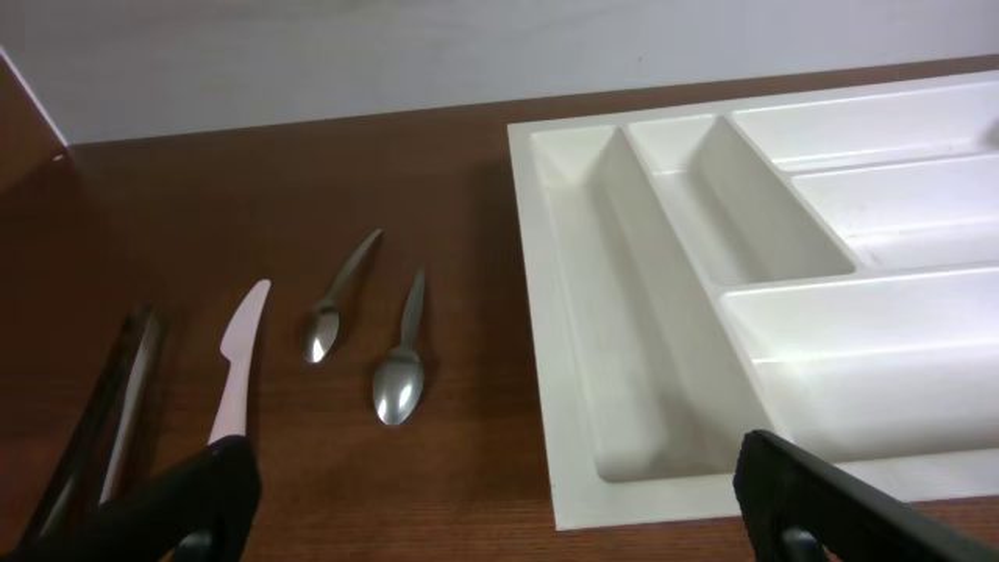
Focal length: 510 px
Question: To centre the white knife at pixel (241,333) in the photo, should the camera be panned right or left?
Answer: left

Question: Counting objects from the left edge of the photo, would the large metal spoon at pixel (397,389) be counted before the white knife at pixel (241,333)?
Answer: no

